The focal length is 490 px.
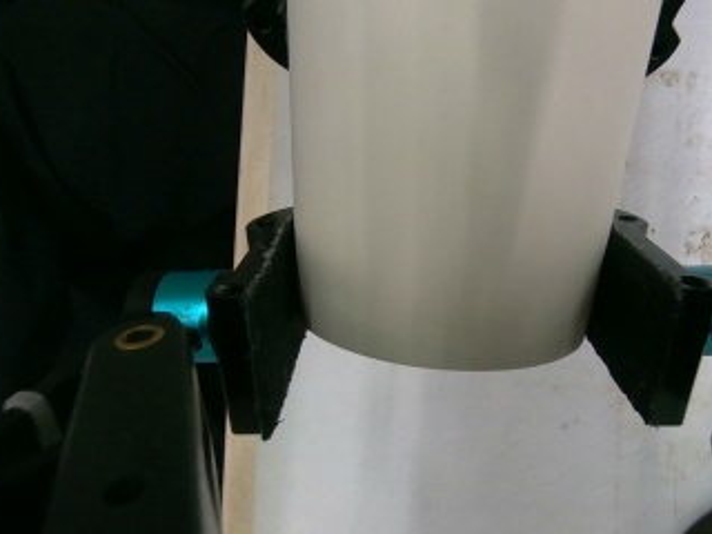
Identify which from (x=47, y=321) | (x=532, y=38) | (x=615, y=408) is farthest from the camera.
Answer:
(x=47, y=321)

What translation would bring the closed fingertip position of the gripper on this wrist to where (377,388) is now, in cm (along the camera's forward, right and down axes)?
(8.0, -1.1, 4.1)

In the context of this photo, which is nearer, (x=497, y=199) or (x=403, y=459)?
(x=497, y=199)

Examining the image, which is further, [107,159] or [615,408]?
[107,159]

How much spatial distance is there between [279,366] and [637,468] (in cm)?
16.5

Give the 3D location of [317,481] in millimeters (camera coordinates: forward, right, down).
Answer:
(192, -15, 84)

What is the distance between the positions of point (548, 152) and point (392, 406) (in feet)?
0.460

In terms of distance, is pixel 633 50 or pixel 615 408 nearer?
pixel 633 50

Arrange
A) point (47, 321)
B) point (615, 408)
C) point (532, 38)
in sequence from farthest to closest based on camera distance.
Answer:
point (47, 321) → point (615, 408) → point (532, 38)

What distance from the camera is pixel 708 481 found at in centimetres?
17.6

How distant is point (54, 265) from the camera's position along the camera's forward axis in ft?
1.076

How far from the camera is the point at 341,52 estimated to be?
0.238ft

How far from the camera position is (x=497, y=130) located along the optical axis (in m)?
0.069

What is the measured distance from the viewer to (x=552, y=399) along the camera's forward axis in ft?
0.602

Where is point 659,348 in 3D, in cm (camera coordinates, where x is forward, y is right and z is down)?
(7.2, 4.8, 1.3)

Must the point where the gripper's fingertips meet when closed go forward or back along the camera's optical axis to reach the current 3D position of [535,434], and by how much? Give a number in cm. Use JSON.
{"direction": "forward", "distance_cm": 7.3}

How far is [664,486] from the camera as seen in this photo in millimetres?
178

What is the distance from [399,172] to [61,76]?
1.116 ft

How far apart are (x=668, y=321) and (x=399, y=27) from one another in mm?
59

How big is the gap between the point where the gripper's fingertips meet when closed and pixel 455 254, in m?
0.037

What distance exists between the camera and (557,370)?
18.4cm

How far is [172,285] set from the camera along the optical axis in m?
0.080

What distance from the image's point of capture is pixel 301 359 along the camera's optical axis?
7.65 inches

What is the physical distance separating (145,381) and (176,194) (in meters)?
0.303

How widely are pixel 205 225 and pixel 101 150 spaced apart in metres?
0.080

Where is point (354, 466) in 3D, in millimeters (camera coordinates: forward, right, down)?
(191, 0, 78)

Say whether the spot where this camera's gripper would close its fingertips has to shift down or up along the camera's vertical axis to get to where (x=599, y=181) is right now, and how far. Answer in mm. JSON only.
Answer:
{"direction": "up", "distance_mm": 21}
